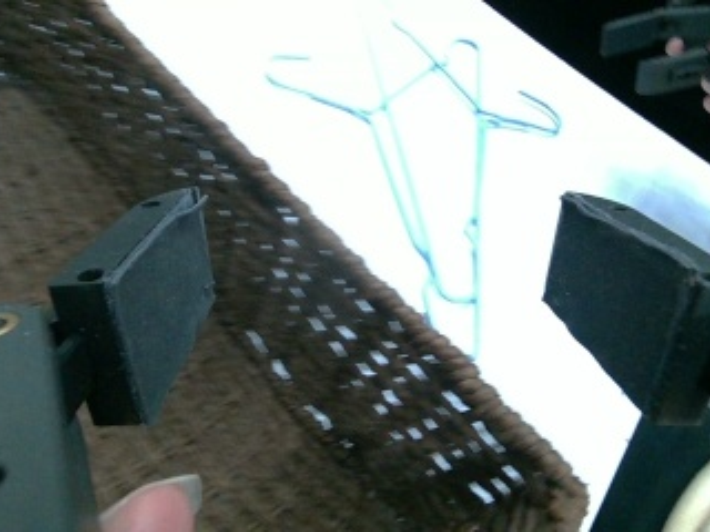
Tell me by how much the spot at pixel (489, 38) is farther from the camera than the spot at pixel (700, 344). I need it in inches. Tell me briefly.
19.1 in, approximately.
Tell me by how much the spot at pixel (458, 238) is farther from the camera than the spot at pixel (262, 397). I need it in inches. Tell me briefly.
4.5 in, approximately.
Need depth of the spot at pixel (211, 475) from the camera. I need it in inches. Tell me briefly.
Somewhere near 8.4 in.
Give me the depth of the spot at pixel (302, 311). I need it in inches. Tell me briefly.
7.7 in from the camera.
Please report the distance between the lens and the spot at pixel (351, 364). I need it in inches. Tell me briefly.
Around 7.4 in.
